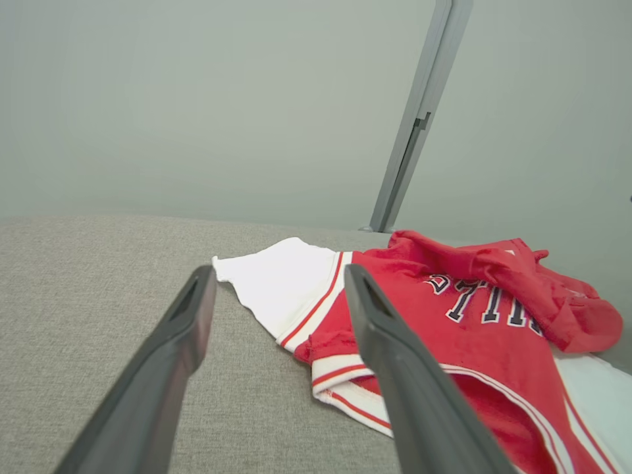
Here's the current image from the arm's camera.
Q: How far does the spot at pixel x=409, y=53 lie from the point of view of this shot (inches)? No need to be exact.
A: 23 inches.
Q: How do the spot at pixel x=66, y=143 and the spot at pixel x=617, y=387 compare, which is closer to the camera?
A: The spot at pixel x=617, y=387.
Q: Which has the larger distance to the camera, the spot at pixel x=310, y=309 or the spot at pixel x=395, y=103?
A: The spot at pixel x=395, y=103.
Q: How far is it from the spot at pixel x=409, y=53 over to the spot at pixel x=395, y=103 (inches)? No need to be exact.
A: 3 inches.
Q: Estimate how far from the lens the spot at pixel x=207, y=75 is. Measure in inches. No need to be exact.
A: 21 inches.
